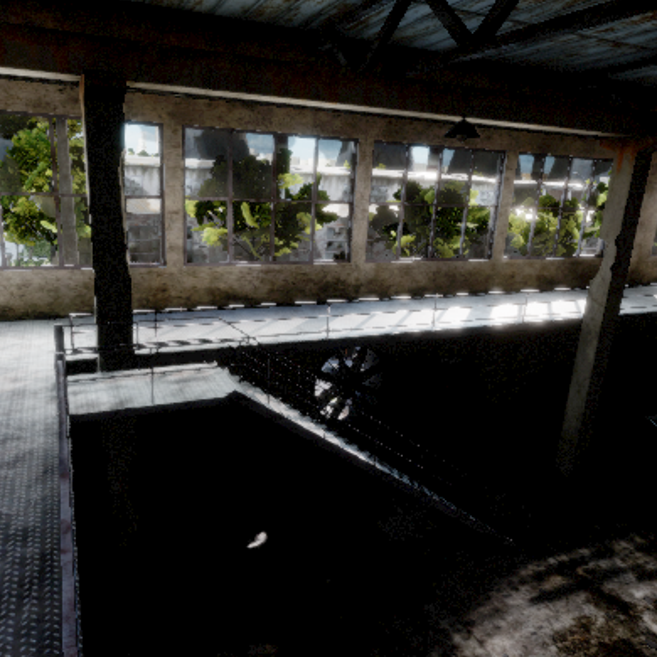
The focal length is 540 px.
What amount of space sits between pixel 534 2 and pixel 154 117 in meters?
6.59

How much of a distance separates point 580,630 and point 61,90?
40.1 ft

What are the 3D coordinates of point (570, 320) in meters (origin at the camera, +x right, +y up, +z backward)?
(5.24, 0.16, -12.17)

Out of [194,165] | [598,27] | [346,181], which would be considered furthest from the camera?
[346,181]

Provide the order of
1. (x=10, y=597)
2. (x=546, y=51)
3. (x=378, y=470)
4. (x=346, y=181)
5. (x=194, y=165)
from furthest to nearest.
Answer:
(x=346, y=181)
(x=194, y=165)
(x=546, y=51)
(x=378, y=470)
(x=10, y=597)

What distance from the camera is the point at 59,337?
6.77 m

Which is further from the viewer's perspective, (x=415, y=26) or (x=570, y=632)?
(x=415, y=26)

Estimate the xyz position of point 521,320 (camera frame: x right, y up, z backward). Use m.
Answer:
(4.02, 0.16, -11.67)

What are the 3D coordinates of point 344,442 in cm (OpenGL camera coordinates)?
(22, -185, -876)

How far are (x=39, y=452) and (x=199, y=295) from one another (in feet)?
19.8

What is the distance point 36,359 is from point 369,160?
7.75 m

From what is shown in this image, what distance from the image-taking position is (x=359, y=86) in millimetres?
7967

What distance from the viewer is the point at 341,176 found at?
59.2 metres

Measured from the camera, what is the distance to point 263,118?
34.4 feet

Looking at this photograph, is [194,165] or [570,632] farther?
[194,165]

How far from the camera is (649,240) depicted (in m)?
16.5

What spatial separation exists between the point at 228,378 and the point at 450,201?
2632 centimetres

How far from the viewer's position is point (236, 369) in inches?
456

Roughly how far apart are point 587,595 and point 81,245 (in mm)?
32738

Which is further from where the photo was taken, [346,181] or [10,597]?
[346,181]

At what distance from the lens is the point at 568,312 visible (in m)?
12.1

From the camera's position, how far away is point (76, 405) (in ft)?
20.2

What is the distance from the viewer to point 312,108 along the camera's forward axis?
1080cm
